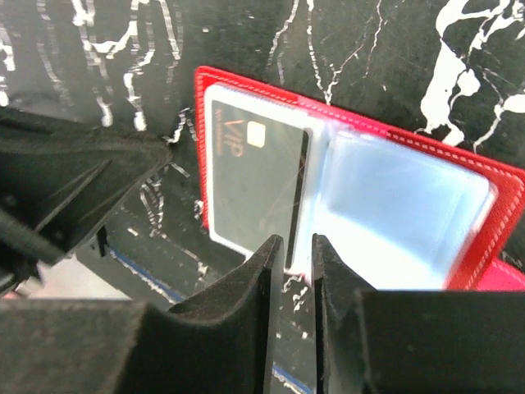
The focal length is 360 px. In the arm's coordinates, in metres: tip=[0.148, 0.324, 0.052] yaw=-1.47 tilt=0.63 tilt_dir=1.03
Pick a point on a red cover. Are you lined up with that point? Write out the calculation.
Red cover: pixel (512, 180)
Going straight down, the gripper lands at: (325, 213)
Error right in the picture ≈ 0.073 m
Error up in the picture ≈ 0.032 m
Picture right, in the arm's axes = (cos(yaw), sin(yaw)) = (cos(-1.47), sin(-1.47)) = (0.101, -0.995)
Picture up, in the arm's axes = (-sin(yaw), cos(yaw)) = (0.995, 0.101)
Move = error right × picture right + error up × picture up = 0.073 × (0.101, -0.995) + 0.032 × (0.995, 0.101) = (0.039, -0.069) m
Goal = tip + move = (0.148, 0.324) + (0.039, -0.069) = (0.187, 0.255) m
Distance to move = √(0.039² + (-0.069)²) = 0.079 m
Lined up (within 0.02 m)? 0.079 ≥ 0.02, so no
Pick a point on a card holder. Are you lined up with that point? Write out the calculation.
Card holder: pixel (416, 204)
Going straight down, the gripper lands at: (325, 213)
Error right in the picture ≈ 0.041 m
Error up in the picture ≈ 0.017 m
Picture right, in the arm's axes = (cos(yaw), sin(yaw)) = (cos(-1.47), sin(-1.47)) = (0.101, -0.995)
Picture up, in the arm's axes = (-sin(yaw), cos(yaw)) = (0.995, 0.101)
Move = error right × picture right + error up × picture up = 0.041 × (0.101, -0.995) + 0.017 × (0.995, 0.101) = (0.021, -0.039) m
Goal = tip + move = (0.148, 0.324) + (0.021, -0.039) = (0.169, 0.285) m
Distance to move = √(0.021² + (-0.039)²) = 0.044 m
Lined up (within 0.02 m)? 0.044 ≥ 0.02, so no
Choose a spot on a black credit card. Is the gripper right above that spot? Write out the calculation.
Black credit card: pixel (258, 144)
Going straight down, the gripper lands at: (325, 213)
Error right in the picture ≈ -0.034 m
Error up in the picture ≈ 0.030 m
Picture right, in the arm's axes = (cos(yaw), sin(yaw)) = (cos(-1.47), sin(-1.47)) = (0.101, -0.995)
Picture up, in the arm's axes = (-sin(yaw), cos(yaw)) = (0.995, 0.101)
Move = error right × picture right + error up × picture up = -0.034 × (0.101, -0.995) + 0.030 × (0.995, 0.101) = (0.026, 0.037) m
Goal = tip + move = (0.148, 0.324) + (0.026, 0.037) = (0.174, 0.361) m
Distance to move = √(0.026² + 0.037²) = 0.045 m
Lined up (within 0.02 m)? 0.045 ≥ 0.02, so no
